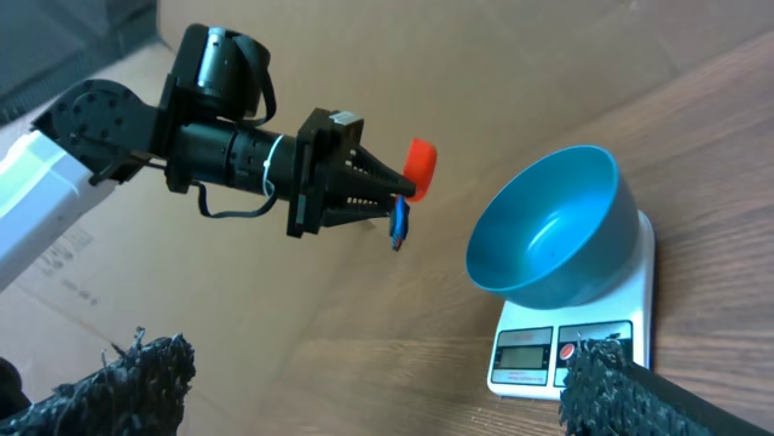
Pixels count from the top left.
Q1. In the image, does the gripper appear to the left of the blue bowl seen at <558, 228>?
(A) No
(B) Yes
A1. (B) Yes

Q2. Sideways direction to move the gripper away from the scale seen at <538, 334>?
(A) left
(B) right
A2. (A) left

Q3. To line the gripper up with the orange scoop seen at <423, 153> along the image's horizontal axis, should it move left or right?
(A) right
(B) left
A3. (A) right

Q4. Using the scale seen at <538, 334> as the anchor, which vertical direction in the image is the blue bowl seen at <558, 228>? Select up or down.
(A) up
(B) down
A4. (A) up

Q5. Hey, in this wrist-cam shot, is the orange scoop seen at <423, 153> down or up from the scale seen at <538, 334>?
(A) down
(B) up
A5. (B) up

